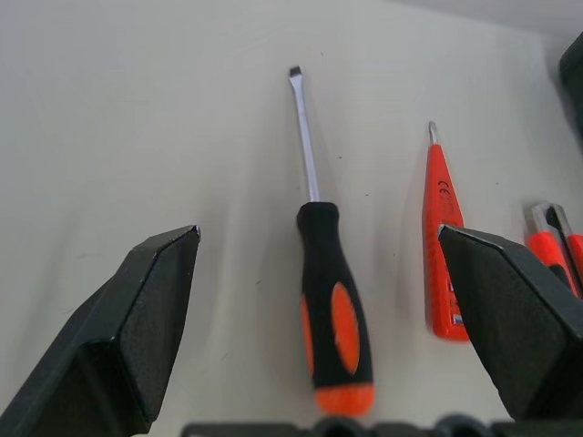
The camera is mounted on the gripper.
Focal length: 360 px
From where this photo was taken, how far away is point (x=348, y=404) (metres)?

0.129 metres

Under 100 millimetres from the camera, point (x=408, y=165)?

No

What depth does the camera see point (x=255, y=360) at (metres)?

0.144 metres

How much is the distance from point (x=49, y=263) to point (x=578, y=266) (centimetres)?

25.3 centimetres

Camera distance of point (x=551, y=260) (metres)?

0.180 metres

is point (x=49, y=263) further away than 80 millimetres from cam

Yes

